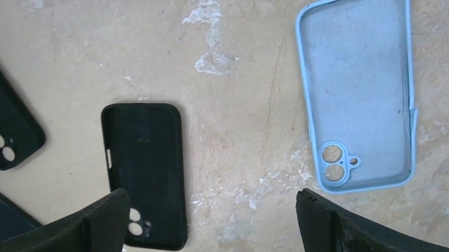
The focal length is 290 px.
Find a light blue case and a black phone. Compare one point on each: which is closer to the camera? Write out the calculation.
Light blue case: at (353, 31), depth ≈ 21.3 cm
Black phone: at (140, 125), depth ≈ 27.1 cm
Compare the depths: 21.3 < 27.1
Closer: light blue case
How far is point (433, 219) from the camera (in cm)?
24.9
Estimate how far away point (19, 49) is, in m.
0.276
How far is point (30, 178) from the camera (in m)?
0.323
